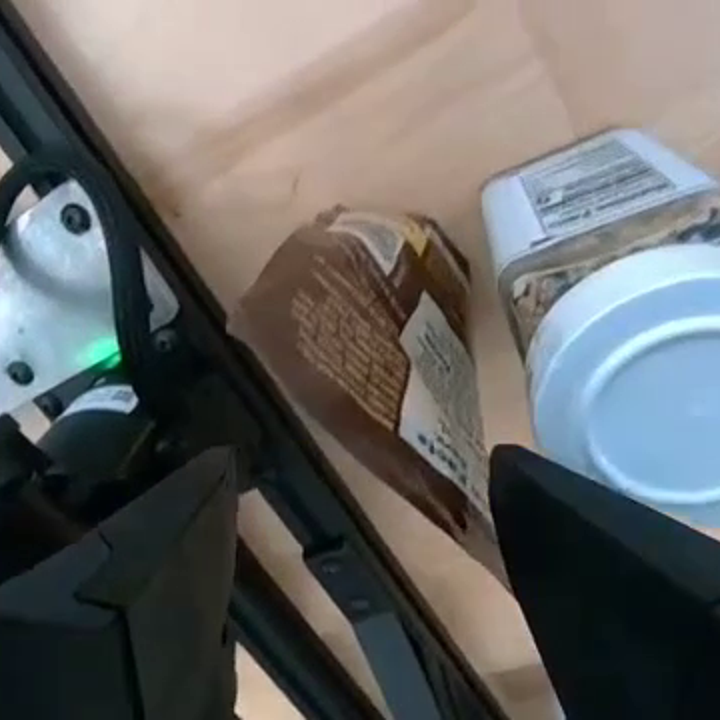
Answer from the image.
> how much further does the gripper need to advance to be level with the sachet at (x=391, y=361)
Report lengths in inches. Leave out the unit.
0.6
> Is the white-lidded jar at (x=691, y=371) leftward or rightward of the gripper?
right
